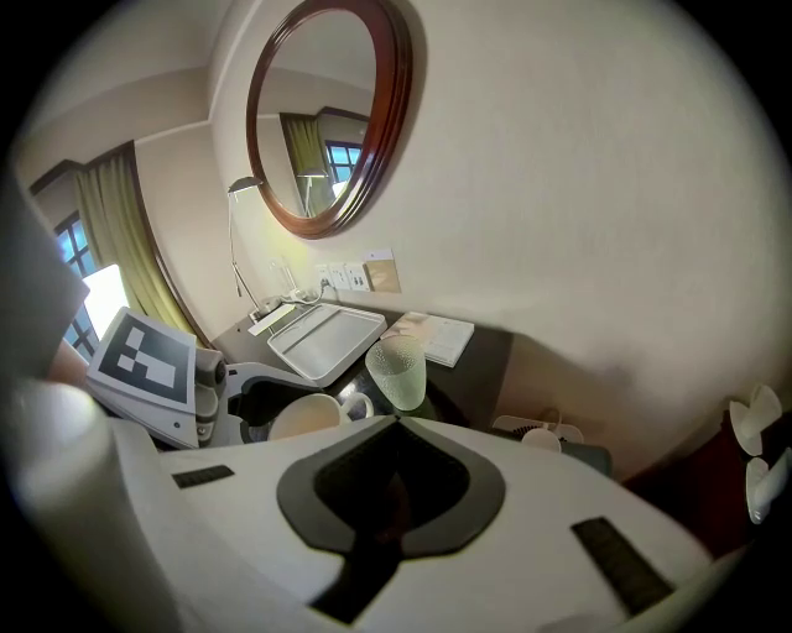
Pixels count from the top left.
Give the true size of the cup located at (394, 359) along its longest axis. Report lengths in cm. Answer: 11.1
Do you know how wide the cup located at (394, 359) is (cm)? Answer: 6.8
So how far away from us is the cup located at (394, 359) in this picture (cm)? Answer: 27.6
